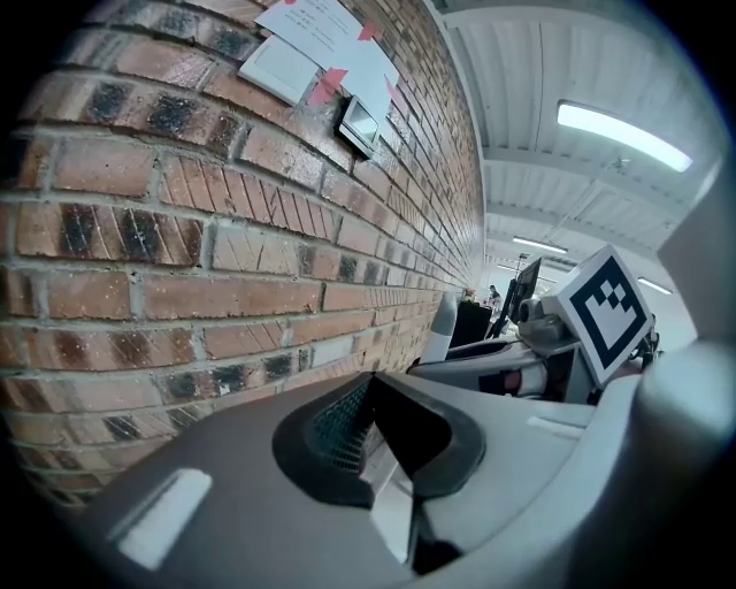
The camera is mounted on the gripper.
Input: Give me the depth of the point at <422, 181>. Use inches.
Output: 18.5 inches.
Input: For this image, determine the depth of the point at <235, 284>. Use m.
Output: 0.179 metres.
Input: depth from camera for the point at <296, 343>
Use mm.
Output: 276 millimetres.
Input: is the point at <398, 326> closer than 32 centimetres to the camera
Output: No.
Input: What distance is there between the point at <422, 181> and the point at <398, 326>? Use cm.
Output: 49.0 centimetres.
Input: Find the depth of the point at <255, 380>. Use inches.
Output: 8.9 inches.
